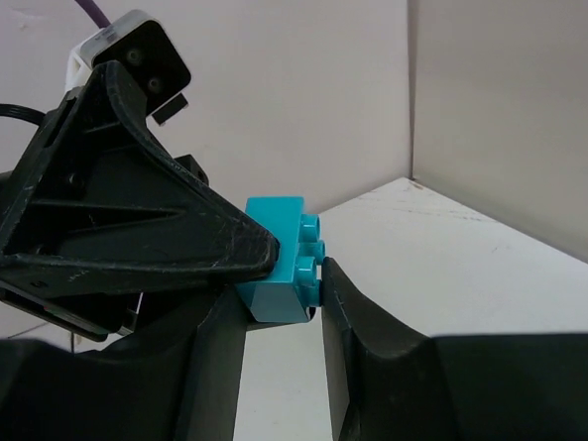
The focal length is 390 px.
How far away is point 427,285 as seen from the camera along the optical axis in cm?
56.7

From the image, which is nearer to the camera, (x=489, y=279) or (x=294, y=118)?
(x=489, y=279)

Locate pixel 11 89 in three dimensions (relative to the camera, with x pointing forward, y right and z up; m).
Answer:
(0.496, -0.359, 0.166)

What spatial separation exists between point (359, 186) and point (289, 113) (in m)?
0.237

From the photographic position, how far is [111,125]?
0.148 meters

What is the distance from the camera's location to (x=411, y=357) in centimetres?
3.3

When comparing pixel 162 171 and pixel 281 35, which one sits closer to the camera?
pixel 162 171

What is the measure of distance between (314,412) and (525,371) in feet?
1.484

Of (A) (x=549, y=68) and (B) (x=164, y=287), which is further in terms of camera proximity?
(A) (x=549, y=68)

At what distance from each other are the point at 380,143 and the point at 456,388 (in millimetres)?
818

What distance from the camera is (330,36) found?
664mm

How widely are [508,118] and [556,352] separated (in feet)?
2.238

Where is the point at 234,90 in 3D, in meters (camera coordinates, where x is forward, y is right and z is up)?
(0.627, -0.095, 0.208)

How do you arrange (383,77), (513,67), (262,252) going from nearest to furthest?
(262,252), (513,67), (383,77)

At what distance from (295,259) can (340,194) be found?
71.1 centimetres

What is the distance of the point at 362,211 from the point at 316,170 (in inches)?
4.70

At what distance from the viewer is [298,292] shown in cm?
12.0

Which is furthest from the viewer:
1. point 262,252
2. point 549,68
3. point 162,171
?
point 549,68

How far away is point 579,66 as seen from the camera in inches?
19.37

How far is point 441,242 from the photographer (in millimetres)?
644

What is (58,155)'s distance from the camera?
0.137 meters

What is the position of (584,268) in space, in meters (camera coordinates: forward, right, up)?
(0.541, 0.409, -0.067)

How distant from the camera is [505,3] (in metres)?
0.549
